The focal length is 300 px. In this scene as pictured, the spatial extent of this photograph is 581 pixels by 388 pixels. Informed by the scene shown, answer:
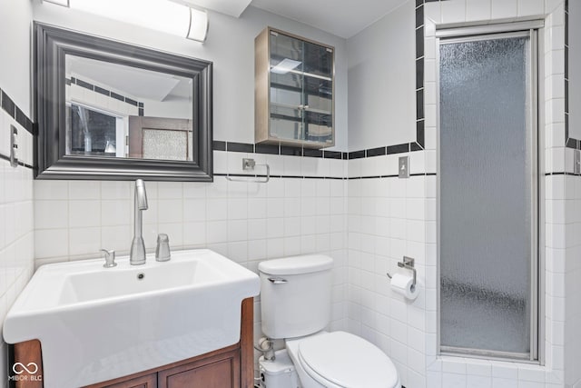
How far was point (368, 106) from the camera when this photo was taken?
1979mm

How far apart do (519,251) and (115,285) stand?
6.20ft

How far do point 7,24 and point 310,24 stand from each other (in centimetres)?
156

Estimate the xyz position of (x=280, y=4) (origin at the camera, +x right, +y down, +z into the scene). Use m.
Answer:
(-0.06, -1.09, 1.75)

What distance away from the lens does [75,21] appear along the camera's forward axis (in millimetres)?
1293

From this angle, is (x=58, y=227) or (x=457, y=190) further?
(x=457, y=190)

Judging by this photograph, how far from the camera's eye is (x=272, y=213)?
1826 millimetres

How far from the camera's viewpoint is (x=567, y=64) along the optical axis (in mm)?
1486

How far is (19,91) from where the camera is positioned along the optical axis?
991 mm

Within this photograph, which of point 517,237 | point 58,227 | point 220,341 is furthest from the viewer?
point 517,237

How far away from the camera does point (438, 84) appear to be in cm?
162

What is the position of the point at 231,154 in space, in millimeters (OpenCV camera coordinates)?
(-328, -220, 1674)

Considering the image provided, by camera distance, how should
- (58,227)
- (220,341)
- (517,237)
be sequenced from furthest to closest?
1. (517,237)
2. (58,227)
3. (220,341)

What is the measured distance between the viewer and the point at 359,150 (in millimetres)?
2043

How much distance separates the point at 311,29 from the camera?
6.51ft

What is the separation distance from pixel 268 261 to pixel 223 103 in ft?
2.97

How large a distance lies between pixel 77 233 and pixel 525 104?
7.24ft

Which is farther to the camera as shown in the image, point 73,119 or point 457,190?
point 457,190

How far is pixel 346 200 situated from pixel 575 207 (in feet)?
3.96

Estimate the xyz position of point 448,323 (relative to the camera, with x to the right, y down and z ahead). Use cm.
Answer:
(86, 70, 164)

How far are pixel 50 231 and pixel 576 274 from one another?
2.46 metres

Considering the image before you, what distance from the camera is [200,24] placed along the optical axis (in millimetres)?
1507

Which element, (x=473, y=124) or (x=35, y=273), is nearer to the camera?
(x=35, y=273)
